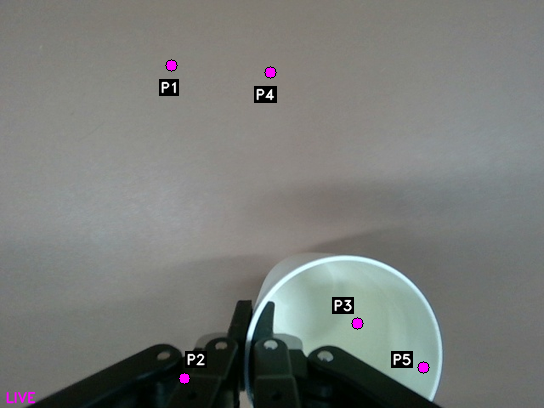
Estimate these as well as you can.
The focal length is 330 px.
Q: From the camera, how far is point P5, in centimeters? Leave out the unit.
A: 14.6
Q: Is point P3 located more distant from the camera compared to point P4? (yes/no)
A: No
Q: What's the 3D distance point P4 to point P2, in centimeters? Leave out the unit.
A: 21.9
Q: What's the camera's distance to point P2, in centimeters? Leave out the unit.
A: 9.2
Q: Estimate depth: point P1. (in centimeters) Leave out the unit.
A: 24.7
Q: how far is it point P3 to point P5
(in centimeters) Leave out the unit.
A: 5.3
